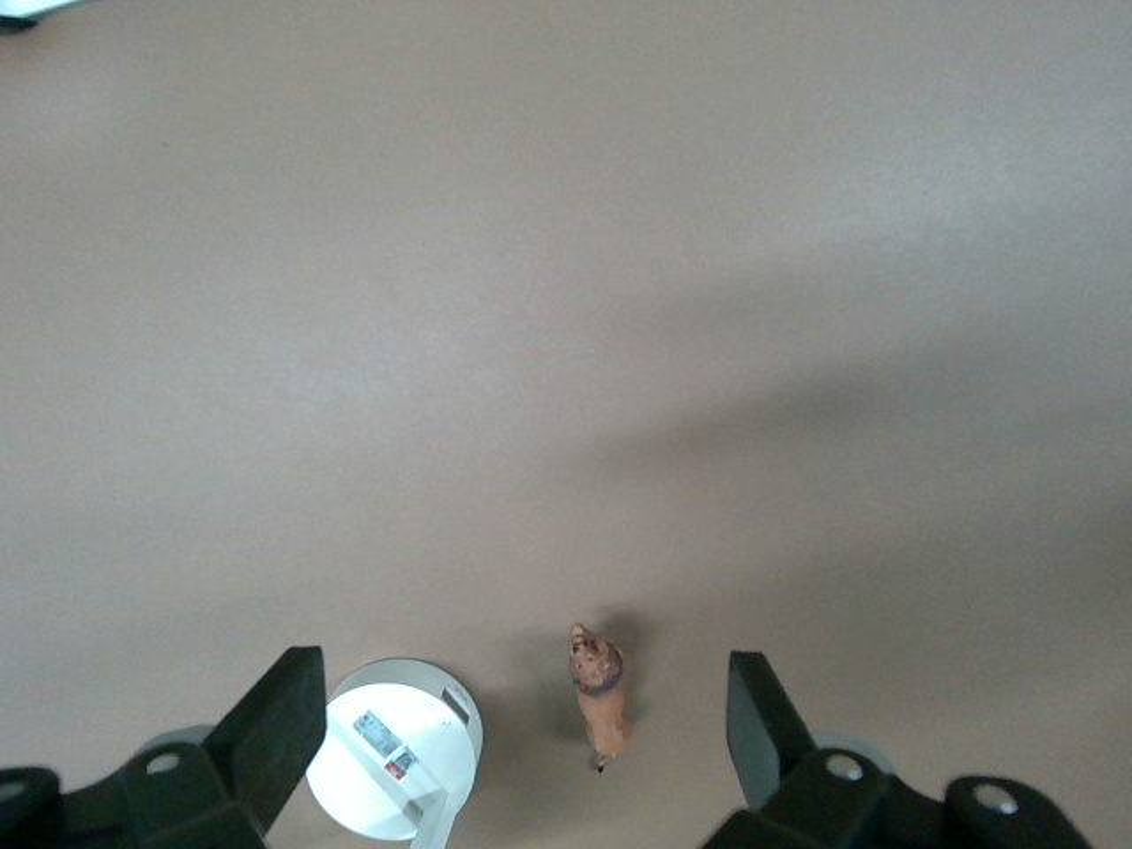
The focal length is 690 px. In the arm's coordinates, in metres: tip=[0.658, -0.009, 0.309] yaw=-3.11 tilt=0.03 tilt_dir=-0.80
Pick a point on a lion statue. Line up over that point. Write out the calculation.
Lion statue: pixel (600, 696)
Spot straight below the gripper: (567, 492)
Gap right in the image ~ 0.019 m
Gap up in the image ~ -0.121 m
Image right, in the arm's axes = (cos(yaw), sin(yaw)) = (cos(-3.11), sin(-3.11)) = (-1.000, -0.032)
Image up, in the arm's axes = (-sin(yaw), cos(yaw)) = (0.032, -1.000)
Move = gap right * image right + gap up * image up = 0.019 * (-1.000, -0.032) + (-0.121) * (0.032, -1.000) = (-0.023, 0.120) m
Target = tip + move = (0.658, -0.009) + (-0.023, 0.120) = (0.635, 0.111) m
Length of the move = sqrt((-0.023)**2 + 0.120**2) = 0.122 m
Lined up already (within 0.02 m)? 0.122 >= 0.02, so no
